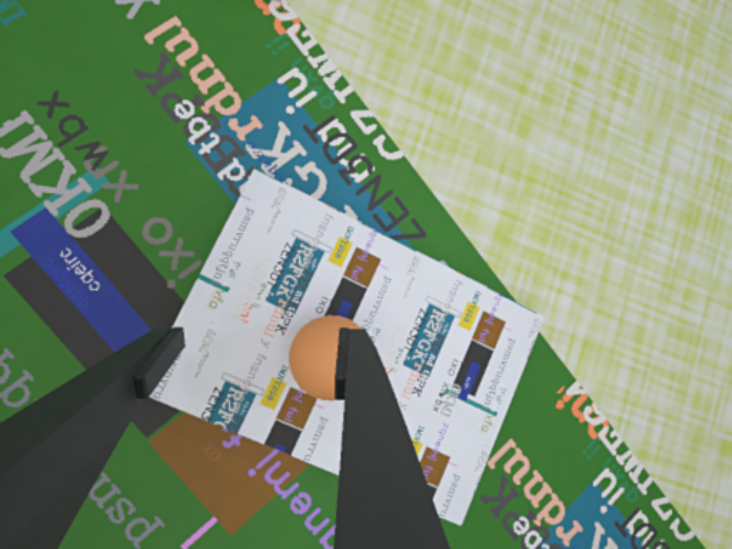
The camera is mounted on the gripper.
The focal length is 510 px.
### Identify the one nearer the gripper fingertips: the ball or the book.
the ball

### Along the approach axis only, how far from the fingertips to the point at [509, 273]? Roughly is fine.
0.17m

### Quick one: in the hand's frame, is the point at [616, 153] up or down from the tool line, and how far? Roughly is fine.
0.02m up

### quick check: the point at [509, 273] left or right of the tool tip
right

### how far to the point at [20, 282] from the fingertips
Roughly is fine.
0.19m

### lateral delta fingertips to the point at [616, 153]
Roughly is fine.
0.19m right

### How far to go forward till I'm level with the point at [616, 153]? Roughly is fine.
0.22m

